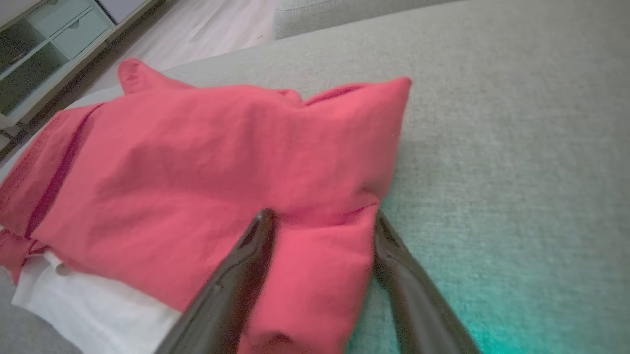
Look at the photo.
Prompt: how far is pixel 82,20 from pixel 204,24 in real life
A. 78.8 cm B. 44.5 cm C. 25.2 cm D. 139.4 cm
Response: A

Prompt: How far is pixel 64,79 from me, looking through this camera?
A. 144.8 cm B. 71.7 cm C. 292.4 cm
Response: A

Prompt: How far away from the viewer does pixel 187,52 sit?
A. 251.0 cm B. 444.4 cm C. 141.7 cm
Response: C

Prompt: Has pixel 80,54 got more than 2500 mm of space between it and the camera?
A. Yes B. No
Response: B

